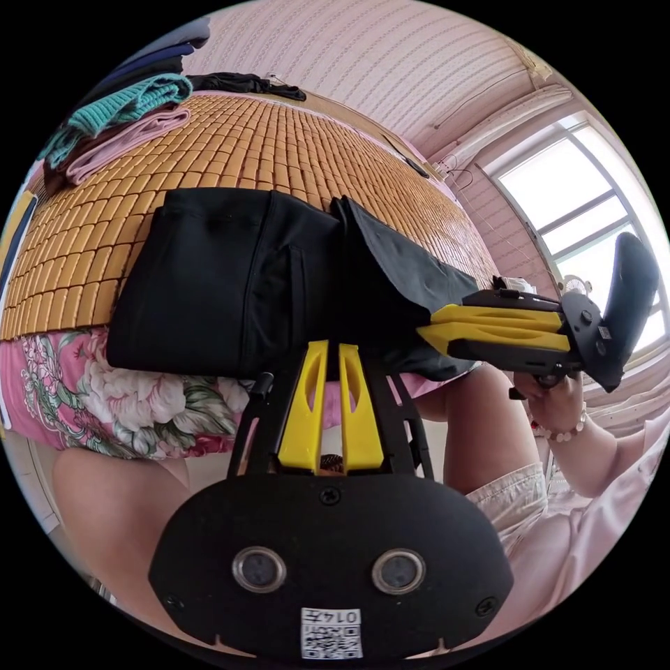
- What's the as-the-crow-flies distance from the surface at x=460, y=213 to the surface at x=197, y=407? A rough figure will do.
- Taking depth into account, the surface at x=460, y=213 and the surface at x=197, y=407 are 1572 mm apart.
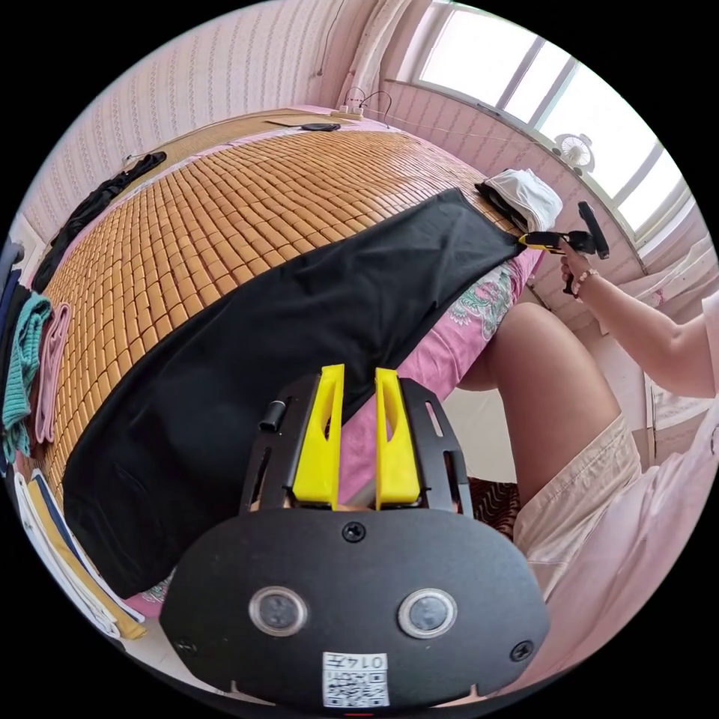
- What's the as-the-crow-flies distance from the surface at x=434, y=312 to the surface at x=547, y=418? A rough figure will do.
- Taking depth into account, the surface at x=434, y=312 and the surface at x=547, y=418 are 247 mm apart.
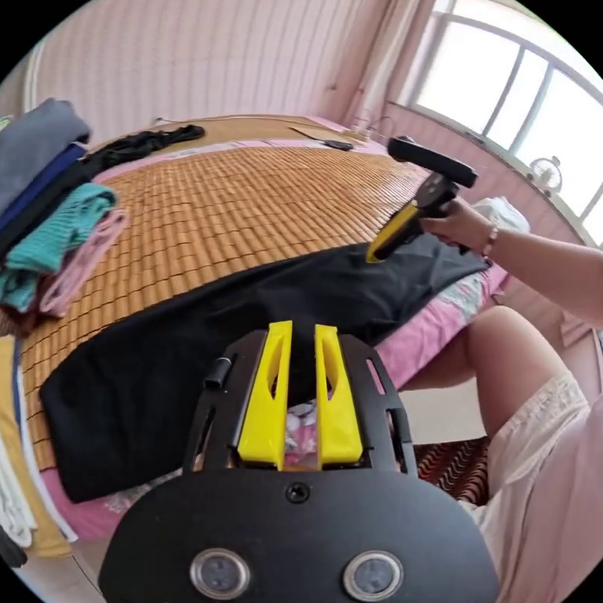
- What's the as-the-crow-flies distance from the surface at x=227, y=187 to the surface at x=433, y=306? A rough figure will do.
- Taking depth into account, the surface at x=227, y=187 and the surface at x=433, y=306 are 634 mm apart.
